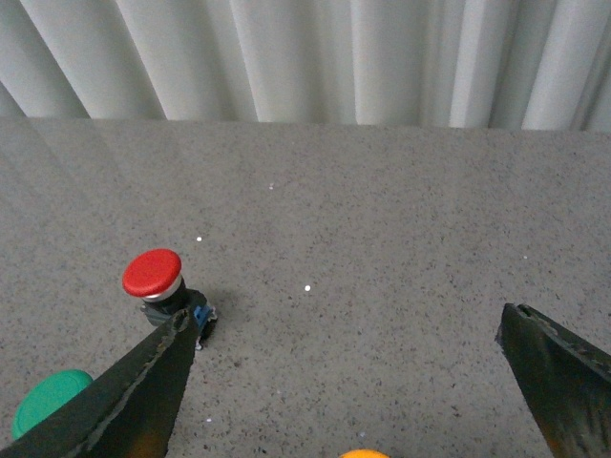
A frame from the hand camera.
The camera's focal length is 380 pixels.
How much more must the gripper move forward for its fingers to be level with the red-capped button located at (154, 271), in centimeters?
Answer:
12.3 centimeters.
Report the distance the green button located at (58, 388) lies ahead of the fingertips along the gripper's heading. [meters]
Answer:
0.049 meters.
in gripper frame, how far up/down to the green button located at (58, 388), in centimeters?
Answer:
Down by 9.3 centimeters.
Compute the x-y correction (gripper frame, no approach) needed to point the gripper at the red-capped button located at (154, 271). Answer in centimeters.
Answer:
Left by 10.6 centimeters, down by 7.4 centimeters.
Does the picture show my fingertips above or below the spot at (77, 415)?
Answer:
Above.
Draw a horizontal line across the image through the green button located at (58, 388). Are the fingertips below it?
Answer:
No.
